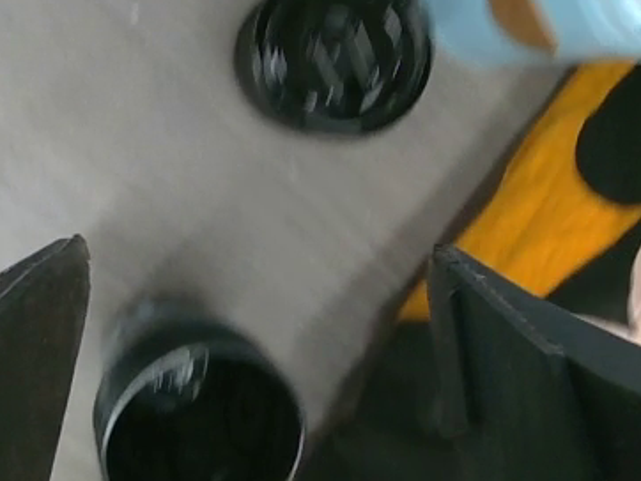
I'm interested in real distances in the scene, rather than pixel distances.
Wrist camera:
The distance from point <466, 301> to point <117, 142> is 30.2 cm.
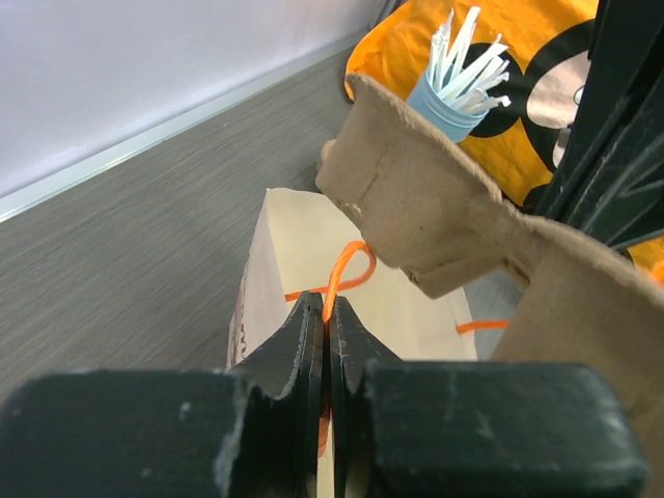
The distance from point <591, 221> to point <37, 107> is 49.1 cm.
